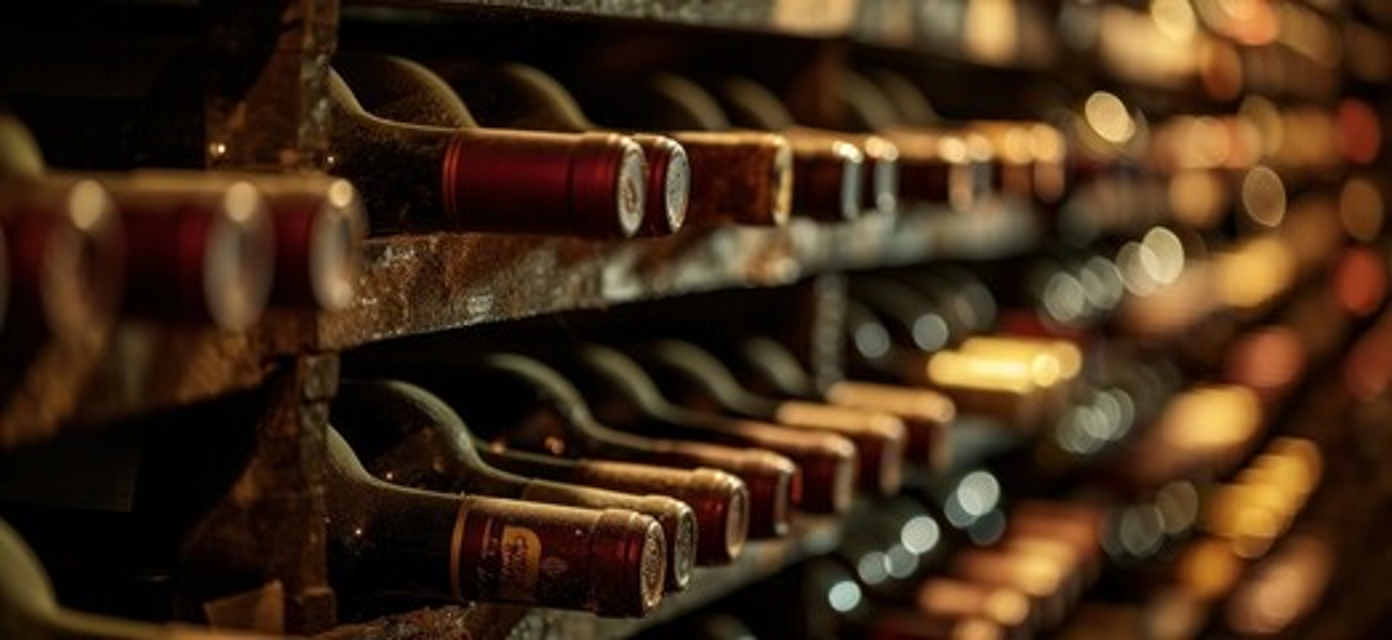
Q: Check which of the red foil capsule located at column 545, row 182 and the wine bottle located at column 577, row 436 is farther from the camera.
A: The wine bottle.
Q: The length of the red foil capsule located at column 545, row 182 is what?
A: Roughly 56mm.
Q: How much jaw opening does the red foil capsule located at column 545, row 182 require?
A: Roughly 27mm.
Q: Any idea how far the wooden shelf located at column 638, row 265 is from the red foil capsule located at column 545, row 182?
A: Roughly 188mm.
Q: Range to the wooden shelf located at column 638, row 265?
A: Roughly 997mm.
